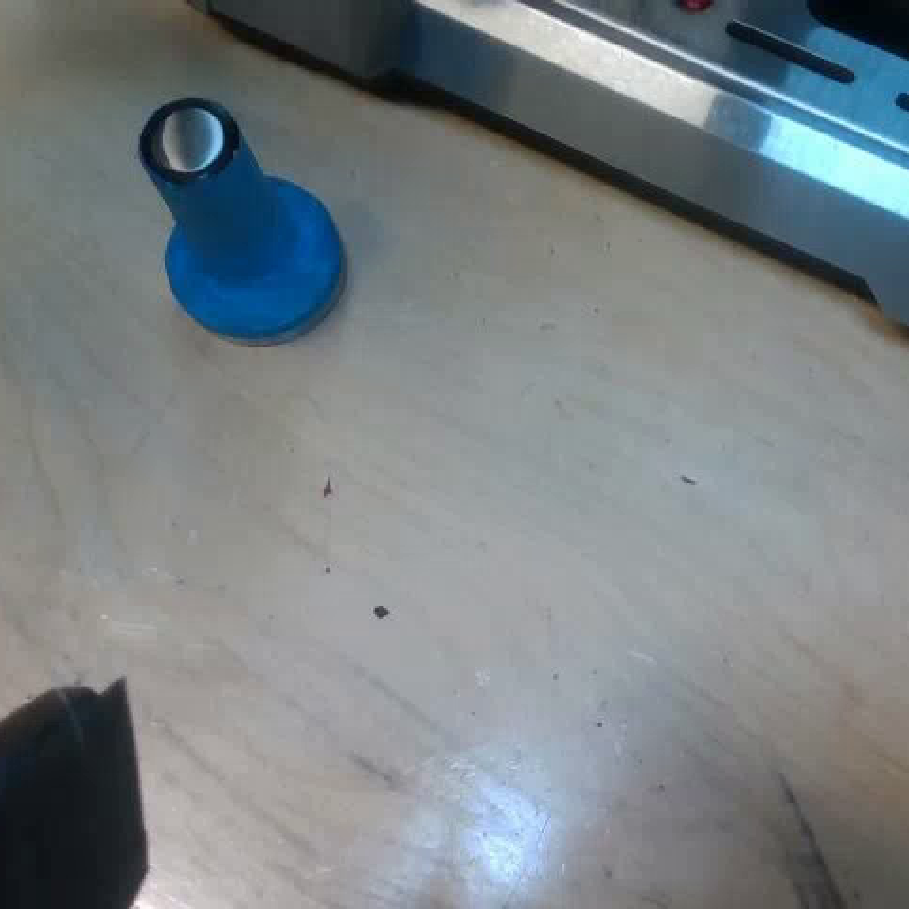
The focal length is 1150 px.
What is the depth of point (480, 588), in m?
0.32
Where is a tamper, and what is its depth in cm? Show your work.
Pixel: (241, 228)
Opposite edges: (138, 144), (318, 321)
Size in the image = √((318 − 138)² + (321 − 144)²) = 252 px
Actual size ≈ 7.2 cm
Distance from the camera = focal length × actual size / size in the image = 1150 × 7.2 / 252 = 32.9 cm
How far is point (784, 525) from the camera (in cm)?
32.7
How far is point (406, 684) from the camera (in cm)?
31.4
